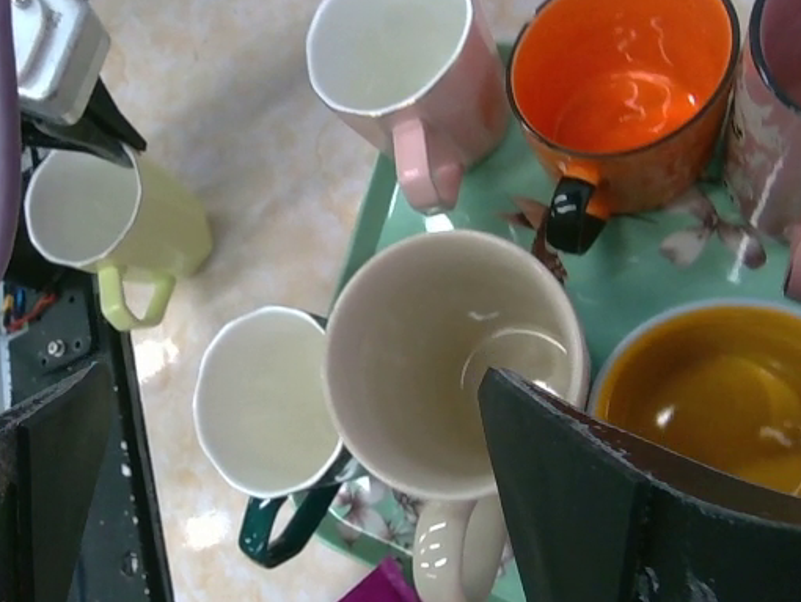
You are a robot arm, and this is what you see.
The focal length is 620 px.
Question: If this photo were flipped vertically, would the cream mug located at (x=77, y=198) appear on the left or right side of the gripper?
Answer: left

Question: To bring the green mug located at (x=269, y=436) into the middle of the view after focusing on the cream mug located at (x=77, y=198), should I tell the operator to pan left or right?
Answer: right

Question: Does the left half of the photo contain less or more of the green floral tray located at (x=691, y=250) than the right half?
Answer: less

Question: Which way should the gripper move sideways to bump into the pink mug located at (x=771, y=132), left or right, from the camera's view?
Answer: right

